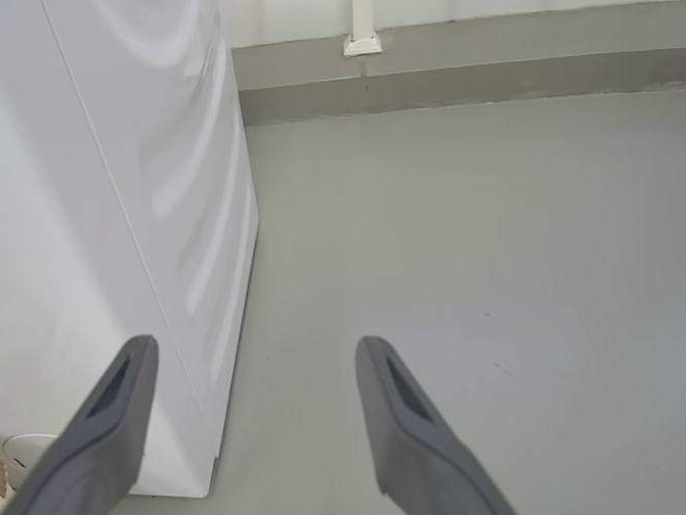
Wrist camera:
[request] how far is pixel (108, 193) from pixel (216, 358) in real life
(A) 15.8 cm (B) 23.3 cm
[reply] B
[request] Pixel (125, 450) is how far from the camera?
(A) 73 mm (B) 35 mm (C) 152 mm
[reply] A
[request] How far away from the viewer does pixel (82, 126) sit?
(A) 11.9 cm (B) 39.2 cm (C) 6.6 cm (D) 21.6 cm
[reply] D
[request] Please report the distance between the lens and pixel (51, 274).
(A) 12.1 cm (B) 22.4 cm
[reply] B
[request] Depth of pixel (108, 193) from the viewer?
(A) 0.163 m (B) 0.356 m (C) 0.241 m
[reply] C
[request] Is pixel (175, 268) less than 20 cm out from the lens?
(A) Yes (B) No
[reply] B
